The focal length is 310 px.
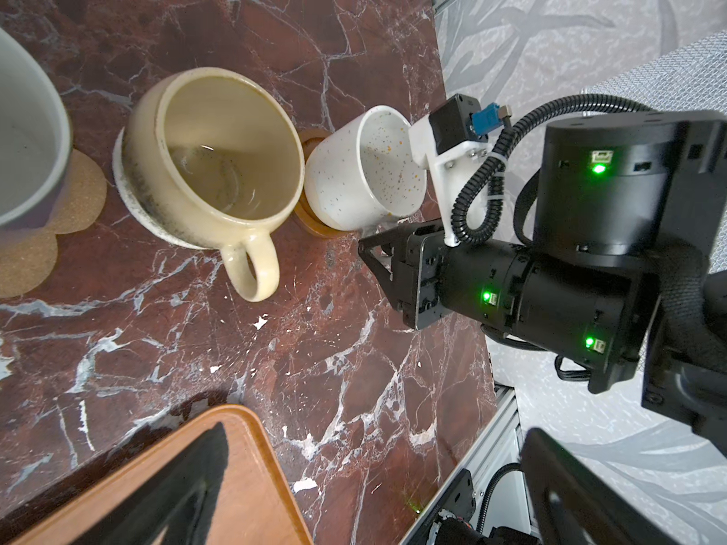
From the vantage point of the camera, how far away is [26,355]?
0.619 ft

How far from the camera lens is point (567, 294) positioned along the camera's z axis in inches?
6.47

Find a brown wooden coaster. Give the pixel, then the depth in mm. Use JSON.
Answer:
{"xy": [311, 229], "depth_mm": 313}

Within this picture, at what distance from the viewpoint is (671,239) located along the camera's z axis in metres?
0.129

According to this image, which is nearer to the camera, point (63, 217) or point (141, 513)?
point (141, 513)

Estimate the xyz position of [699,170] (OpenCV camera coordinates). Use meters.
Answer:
(0.133, -0.038, 0.116)

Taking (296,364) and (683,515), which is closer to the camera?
(296,364)

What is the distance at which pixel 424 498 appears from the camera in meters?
0.423

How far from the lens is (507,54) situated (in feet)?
1.677

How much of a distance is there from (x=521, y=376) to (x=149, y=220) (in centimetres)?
66.4

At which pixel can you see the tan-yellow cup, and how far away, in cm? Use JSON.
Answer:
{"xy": [212, 155], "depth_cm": 25.2}

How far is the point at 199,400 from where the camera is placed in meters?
0.248

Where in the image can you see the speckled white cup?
(364,175)

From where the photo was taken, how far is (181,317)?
24.3cm

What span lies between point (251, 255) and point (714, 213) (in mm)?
229

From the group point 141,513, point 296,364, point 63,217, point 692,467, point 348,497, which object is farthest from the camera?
point 692,467

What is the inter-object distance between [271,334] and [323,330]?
0.058 m

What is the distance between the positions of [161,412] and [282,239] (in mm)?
162

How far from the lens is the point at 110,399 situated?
0.213m

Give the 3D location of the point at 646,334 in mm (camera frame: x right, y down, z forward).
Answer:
(144, 30, 151)
